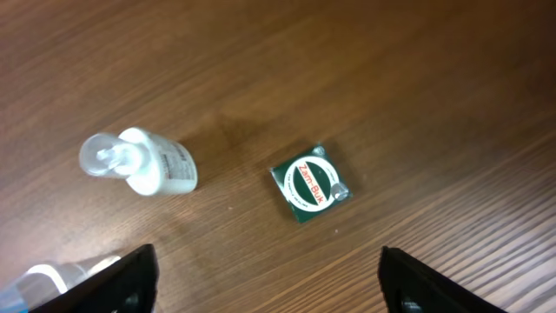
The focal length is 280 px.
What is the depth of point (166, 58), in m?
0.346
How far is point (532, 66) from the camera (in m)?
0.310
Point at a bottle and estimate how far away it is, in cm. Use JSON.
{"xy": [135, 156], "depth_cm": 21.7}
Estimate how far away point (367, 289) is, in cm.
29.6
